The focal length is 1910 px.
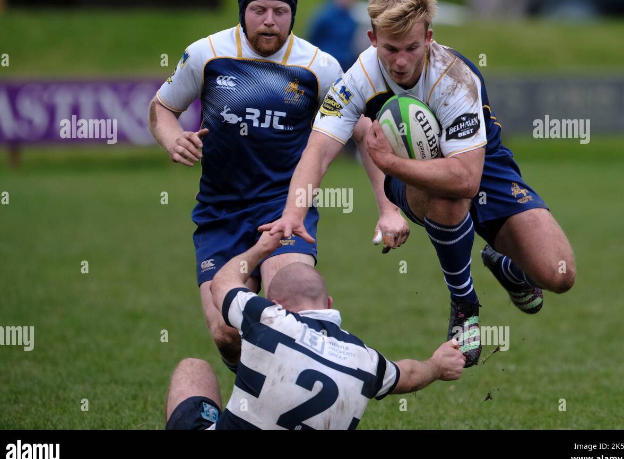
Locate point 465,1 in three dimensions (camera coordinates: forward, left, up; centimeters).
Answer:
(5970, -478, 711)

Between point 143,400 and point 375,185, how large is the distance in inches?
79.0

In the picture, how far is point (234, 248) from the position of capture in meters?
11.5

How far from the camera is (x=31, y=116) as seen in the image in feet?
114

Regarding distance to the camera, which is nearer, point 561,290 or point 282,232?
point 282,232

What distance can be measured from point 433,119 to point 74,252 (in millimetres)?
11856

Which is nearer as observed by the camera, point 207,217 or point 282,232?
point 282,232

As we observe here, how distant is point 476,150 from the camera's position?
10.4 m

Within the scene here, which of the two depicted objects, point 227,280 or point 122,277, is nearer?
point 227,280

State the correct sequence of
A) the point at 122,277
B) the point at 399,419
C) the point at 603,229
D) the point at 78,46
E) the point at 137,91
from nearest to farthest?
1. the point at 399,419
2. the point at 122,277
3. the point at 603,229
4. the point at 137,91
5. the point at 78,46

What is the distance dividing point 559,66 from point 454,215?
37.6 m

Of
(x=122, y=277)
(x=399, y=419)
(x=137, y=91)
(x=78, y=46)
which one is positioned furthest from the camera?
(x=78, y=46)

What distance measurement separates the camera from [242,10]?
37.0 ft

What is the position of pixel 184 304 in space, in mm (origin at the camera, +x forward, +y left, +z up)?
(17510, 1162, -689)

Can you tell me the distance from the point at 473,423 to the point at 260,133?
213 cm

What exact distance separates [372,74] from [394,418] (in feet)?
7.10

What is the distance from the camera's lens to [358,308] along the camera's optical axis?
17109 mm

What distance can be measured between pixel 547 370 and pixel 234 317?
17.5ft

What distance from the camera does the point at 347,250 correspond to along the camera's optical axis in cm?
2276

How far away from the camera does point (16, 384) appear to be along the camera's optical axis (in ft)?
41.2

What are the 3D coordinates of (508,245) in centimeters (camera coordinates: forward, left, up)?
(1248, -128, -10)

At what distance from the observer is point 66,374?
13069 millimetres

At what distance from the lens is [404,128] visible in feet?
34.2
